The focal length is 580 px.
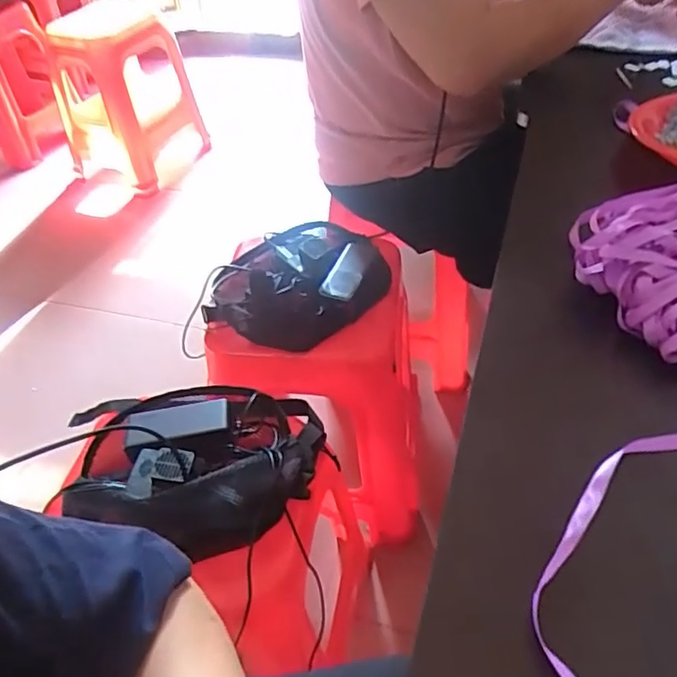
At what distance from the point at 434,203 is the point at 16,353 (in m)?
1.338

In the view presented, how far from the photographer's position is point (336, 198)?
1.094m

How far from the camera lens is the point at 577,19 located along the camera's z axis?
875 millimetres

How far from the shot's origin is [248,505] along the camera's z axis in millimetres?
658

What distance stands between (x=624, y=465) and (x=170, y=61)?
267.7 cm

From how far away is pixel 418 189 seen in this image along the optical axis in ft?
3.347

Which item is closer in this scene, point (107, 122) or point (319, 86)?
point (319, 86)

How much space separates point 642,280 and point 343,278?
0.498 m

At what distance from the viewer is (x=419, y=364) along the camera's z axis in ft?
4.311

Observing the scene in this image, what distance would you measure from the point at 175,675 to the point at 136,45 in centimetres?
228.4

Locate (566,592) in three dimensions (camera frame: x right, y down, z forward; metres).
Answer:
(0.132, 0.147, 0.339)

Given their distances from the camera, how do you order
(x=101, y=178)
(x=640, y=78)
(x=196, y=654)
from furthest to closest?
(x=101, y=178), (x=640, y=78), (x=196, y=654)

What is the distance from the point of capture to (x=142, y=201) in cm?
232.7

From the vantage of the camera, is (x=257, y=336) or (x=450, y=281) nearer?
(x=257, y=336)

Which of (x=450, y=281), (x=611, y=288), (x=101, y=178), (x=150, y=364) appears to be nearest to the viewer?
(x=611, y=288)

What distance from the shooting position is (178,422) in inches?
28.27

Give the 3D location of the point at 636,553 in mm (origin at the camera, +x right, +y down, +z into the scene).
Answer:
(178, 129, 352)

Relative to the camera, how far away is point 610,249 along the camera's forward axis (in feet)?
1.533

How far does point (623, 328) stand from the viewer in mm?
470

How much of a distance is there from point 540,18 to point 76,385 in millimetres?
1431

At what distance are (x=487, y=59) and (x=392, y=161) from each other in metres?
0.211

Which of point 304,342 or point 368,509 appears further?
point 368,509

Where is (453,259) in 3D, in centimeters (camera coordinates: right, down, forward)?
(21.9, -15.0, 111.9)
